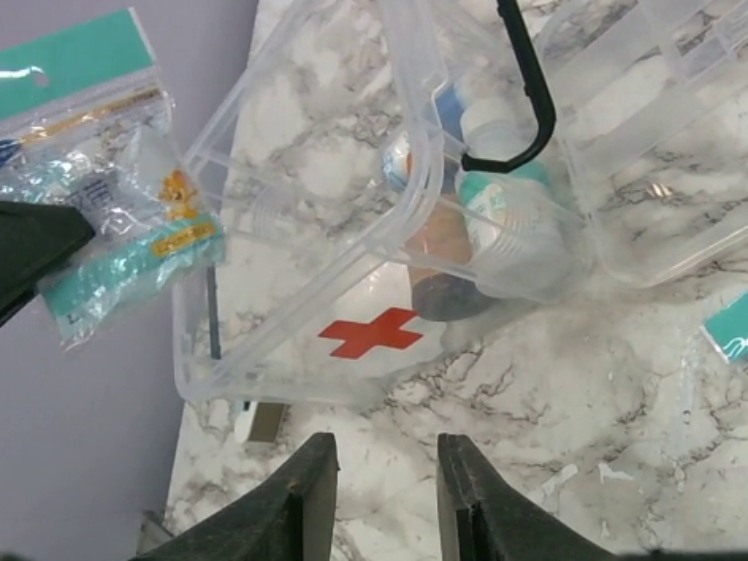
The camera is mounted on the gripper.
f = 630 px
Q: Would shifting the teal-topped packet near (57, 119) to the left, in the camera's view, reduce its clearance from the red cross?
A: no
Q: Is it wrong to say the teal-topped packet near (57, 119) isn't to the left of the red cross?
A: yes
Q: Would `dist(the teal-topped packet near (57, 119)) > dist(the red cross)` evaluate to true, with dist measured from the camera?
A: no
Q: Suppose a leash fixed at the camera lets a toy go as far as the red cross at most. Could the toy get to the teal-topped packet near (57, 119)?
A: yes
